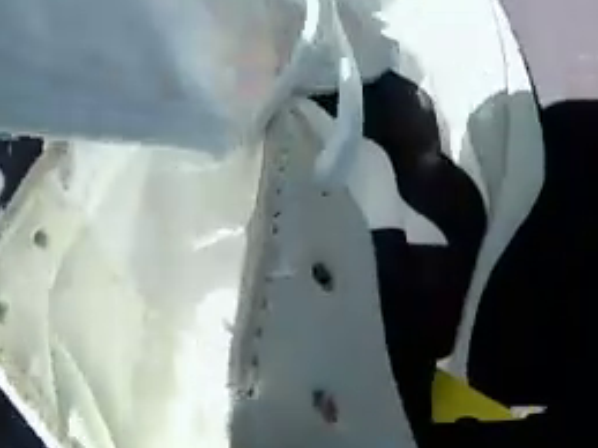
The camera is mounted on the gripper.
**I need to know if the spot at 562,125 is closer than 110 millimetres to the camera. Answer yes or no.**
no

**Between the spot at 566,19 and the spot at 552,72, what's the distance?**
approx. 26 millimetres

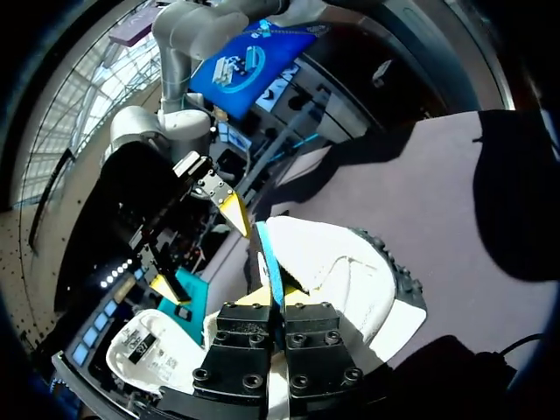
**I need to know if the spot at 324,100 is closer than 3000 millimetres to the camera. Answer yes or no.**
yes

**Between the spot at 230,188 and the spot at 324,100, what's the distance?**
approx. 2642 millimetres

